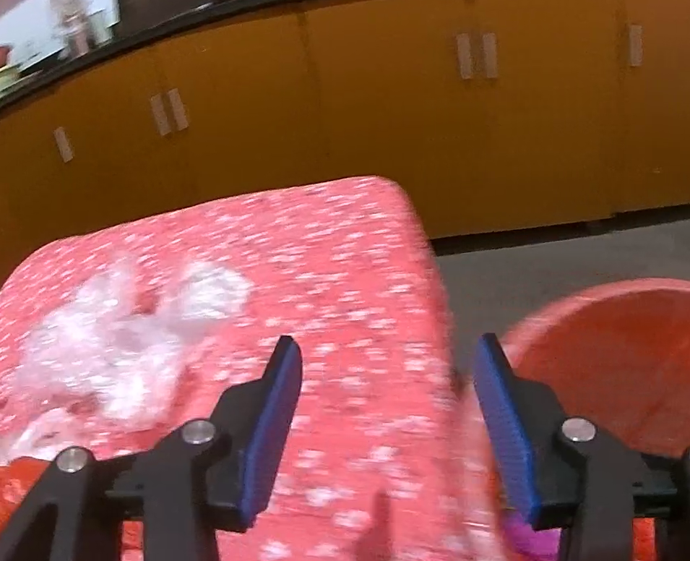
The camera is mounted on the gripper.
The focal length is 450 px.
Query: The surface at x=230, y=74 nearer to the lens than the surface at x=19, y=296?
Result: No
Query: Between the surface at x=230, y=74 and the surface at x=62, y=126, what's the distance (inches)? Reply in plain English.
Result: The 3D distance between the surface at x=230, y=74 and the surface at x=62, y=126 comes to 22.7 inches.
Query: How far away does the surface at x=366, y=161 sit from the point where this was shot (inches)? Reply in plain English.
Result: The depth of the surface at x=366, y=161 is 41.7 inches.
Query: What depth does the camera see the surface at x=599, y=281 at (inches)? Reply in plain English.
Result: The surface at x=599, y=281 sits 38.7 inches from the camera.
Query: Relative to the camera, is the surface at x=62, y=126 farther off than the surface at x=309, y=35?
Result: Yes
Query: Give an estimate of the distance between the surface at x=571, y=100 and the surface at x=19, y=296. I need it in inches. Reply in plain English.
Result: The surface at x=571, y=100 and the surface at x=19, y=296 sit about 45.4 inches from each other.
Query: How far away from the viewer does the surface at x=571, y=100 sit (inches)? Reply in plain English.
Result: Measured from the camera, the surface at x=571, y=100 is 35.5 inches away.
